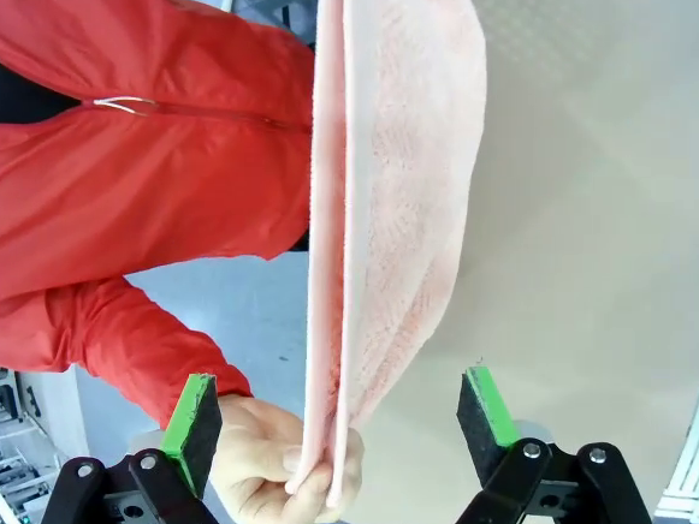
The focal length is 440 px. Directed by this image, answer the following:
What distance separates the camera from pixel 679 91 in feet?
1.354

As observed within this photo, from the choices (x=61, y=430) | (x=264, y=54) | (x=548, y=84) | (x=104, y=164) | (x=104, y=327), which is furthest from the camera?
(x=61, y=430)

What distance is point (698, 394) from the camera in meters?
0.423

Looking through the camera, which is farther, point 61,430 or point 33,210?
point 61,430

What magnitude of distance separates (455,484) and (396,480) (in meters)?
0.100

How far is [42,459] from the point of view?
351.1 cm

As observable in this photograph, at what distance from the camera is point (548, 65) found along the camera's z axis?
19.56 inches

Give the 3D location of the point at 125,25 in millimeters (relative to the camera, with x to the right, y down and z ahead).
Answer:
(-240, -255, 378)

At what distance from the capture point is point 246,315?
76.71 inches

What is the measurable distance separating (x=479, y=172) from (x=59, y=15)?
1.780 ft

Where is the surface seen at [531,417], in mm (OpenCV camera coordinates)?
(251, 215, 542)

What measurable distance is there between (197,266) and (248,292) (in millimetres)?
356

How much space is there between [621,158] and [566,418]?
0.350 meters

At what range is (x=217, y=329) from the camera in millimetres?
2051

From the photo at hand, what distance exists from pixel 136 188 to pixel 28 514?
184.94 inches

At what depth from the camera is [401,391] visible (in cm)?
63.5

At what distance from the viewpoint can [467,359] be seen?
1.912ft

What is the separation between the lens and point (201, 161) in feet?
1.640

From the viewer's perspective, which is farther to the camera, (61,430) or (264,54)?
(61,430)

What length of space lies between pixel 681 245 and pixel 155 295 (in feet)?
7.858

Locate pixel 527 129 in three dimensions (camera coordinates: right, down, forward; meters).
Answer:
(0.233, -0.173, 0.521)

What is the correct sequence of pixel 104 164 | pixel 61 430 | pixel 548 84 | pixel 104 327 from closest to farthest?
1. pixel 104 164
2. pixel 104 327
3. pixel 548 84
4. pixel 61 430

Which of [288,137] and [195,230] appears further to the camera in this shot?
[288,137]
